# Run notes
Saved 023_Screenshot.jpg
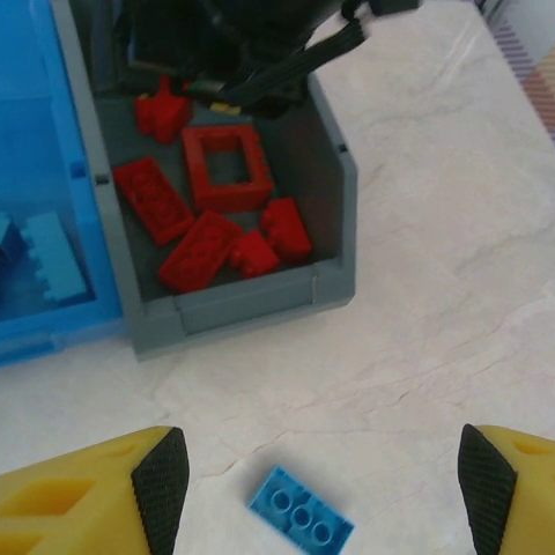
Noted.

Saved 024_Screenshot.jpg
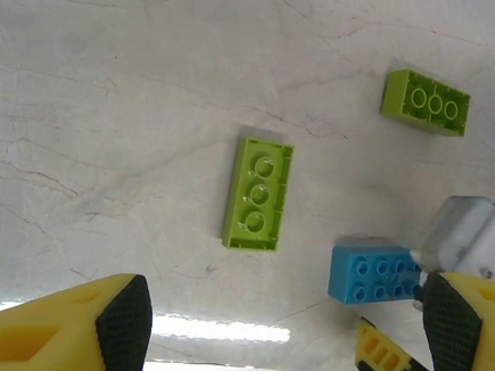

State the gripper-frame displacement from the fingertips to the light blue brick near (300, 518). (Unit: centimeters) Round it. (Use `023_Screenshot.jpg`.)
I can touch the light blue brick near (300, 518) with my fingertips by moving 1 centimeter to the left, 19 centimeters down and 12 centimeters forward.

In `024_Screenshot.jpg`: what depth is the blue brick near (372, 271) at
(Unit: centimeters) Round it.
The estimated depth of the blue brick near (372, 271) from the camera is 29 centimeters.

